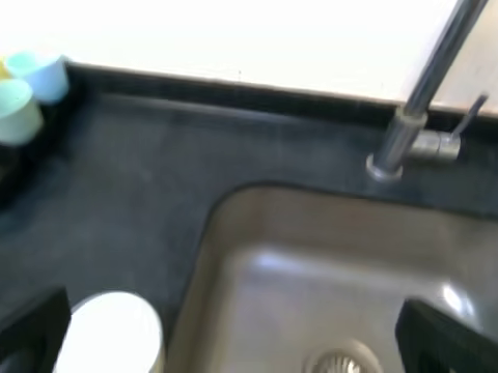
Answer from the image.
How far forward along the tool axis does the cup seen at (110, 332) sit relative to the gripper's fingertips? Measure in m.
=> About 0.094 m
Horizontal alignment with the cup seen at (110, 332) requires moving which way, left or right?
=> Left
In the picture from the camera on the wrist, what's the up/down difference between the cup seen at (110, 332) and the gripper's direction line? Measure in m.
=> 0.129 m down
